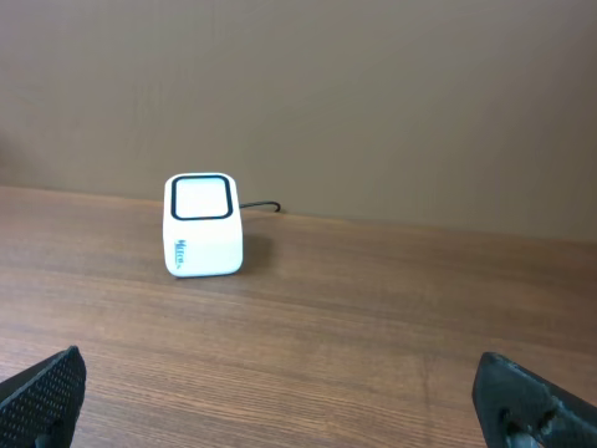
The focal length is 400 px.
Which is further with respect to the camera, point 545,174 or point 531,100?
point 545,174

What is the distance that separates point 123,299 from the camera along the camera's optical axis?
423 mm

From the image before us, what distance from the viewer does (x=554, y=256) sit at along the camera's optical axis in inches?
22.11

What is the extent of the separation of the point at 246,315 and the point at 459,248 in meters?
0.32

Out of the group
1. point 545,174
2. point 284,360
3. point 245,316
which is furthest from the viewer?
point 545,174

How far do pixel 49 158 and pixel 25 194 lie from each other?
2.90 inches

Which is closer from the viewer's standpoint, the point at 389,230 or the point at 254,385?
the point at 254,385

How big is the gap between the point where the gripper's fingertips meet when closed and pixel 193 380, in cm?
26.6

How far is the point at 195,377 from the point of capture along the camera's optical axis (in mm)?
332

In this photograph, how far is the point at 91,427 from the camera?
11.17 inches

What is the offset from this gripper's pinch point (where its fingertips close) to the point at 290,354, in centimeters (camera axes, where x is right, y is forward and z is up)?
(-0.3, 27.1, -8.3)

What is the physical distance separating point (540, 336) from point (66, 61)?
71.2 cm

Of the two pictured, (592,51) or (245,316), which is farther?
(592,51)

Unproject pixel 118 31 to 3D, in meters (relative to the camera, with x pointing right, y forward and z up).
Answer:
(-0.257, 0.560, 0.274)

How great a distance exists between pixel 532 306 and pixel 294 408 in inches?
11.88

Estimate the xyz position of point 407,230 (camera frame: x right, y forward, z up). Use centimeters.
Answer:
(16.2, 61.0, -1.0)

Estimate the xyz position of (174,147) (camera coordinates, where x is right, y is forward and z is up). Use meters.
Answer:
(-0.195, 0.626, 0.120)

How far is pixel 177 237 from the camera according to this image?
0.45 m

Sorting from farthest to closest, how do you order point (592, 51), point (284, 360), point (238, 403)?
point (592, 51), point (284, 360), point (238, 403)

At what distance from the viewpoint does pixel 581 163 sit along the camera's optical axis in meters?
0.56

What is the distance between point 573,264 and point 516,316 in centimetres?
18.0

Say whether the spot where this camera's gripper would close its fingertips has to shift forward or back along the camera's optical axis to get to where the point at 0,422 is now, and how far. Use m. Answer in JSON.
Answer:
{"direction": "back", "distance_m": 0.030}

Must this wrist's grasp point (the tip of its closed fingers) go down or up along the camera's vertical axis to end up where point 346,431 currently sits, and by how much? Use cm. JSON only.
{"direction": "down", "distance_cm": 11.7}

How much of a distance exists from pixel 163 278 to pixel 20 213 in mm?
313

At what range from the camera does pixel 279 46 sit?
1.778 ft

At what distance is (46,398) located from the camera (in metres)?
0.08

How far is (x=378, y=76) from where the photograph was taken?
1.780ft
